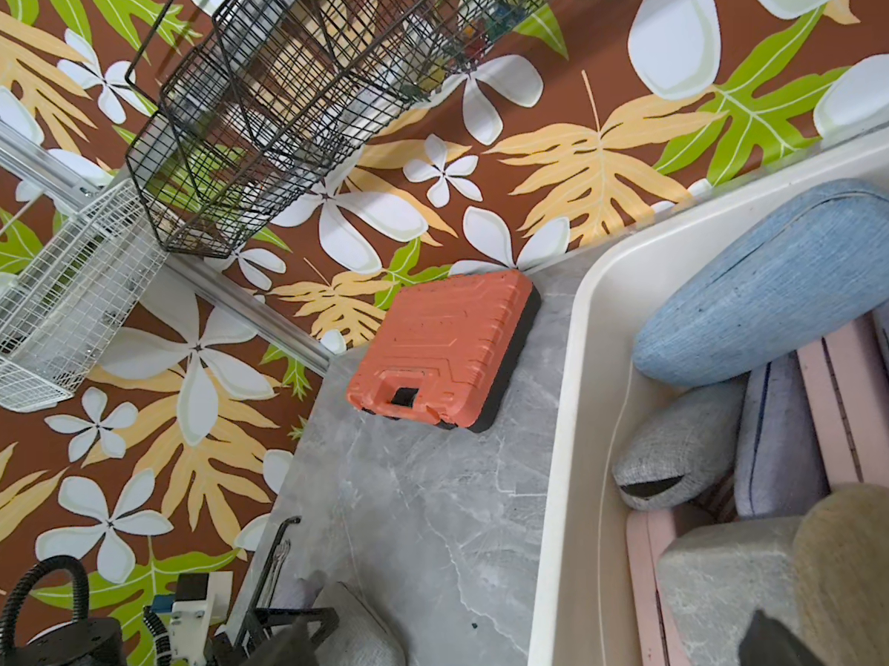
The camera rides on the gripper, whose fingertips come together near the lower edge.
(1) Report the distance the cream storage box located at [575, 390] lies ahead of the fingertips along the gripper's heading.
Solution: Estimated 18.0 cm.
(2) which way to nudge the arm for the cream storage box located at [575, 390], left or right
Solution: For the cream storage box located at [575, 390], it's right.
